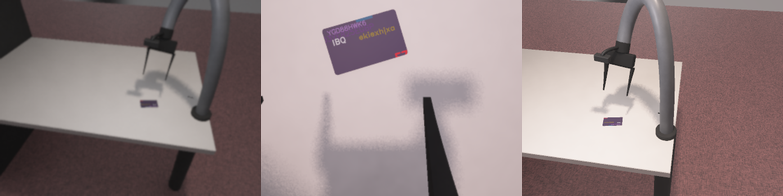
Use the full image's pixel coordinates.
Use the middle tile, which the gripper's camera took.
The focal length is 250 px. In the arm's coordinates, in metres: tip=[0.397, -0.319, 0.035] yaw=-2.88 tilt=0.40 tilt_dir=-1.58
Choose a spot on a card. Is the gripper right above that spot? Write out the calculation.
Card: at (364, 42)
Spot straight below the gripper: (360, 81)
Error right in the image ≈ 0.005 m
Error up in the image ≈ 0.045 m
Image right, in the arm's axes = (cos(yaw), sin(yaw)) = (cos(-2.88), sin(-2.88)) = (-0.966, -0.259)
Image up, in the arm's axes = (-sin(yaw), cos(yaw)) = (0.259, -0.966)
Move = error right * image right + error up * image up = 0.005 * (-0.966, -0.259) + 0.045 * (0.259, -0.966) = (0.007, -0.045) m
Target = tip + move = (0.397, -0.319) + (0.007, -0.045) = (0.404, -0.364) m
Length of the move = sqrt(0.007^2 + (-0.045)^2) = 0.046 m
Lined up (within 0.02 m)? 0.046 >= 0.02, so no
